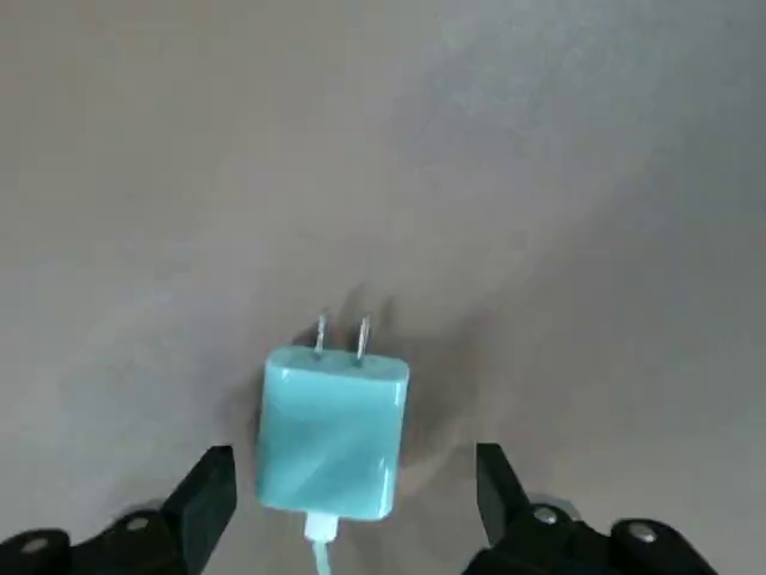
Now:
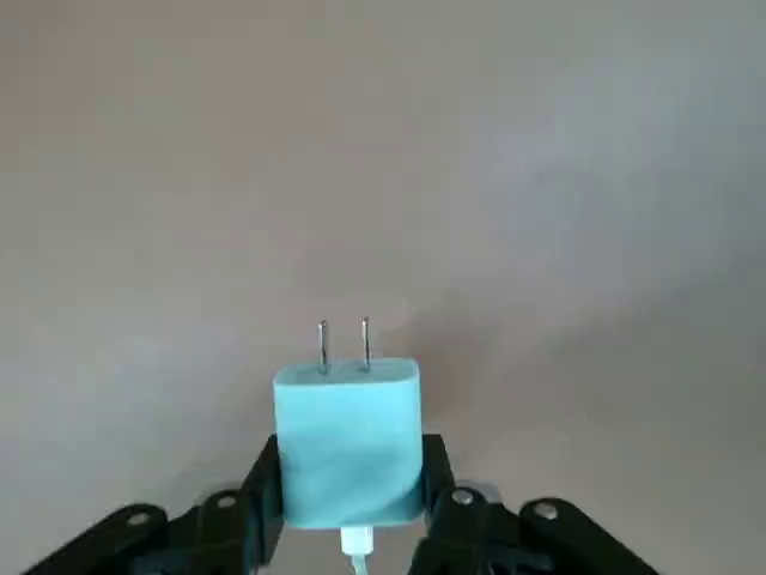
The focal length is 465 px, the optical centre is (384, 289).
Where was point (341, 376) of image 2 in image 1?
moved
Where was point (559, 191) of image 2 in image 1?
out of view
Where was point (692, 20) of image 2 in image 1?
out of view
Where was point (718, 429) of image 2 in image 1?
[733, 20]
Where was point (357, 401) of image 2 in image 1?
moved
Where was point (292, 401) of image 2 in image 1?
moved
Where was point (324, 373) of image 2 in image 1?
moved
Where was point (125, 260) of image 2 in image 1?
out of view
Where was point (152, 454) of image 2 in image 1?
[13, 253]
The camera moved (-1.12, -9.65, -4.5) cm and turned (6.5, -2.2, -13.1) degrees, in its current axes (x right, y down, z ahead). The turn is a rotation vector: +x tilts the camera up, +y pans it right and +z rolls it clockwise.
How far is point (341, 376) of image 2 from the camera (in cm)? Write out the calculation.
Match in image 1: it moved, so can't triangulate
Depth ≈ 13.2 cm
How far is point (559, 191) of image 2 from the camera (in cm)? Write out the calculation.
Match in image 1: out of view, so can't triangulate
Depth ≈ 19.5 cm
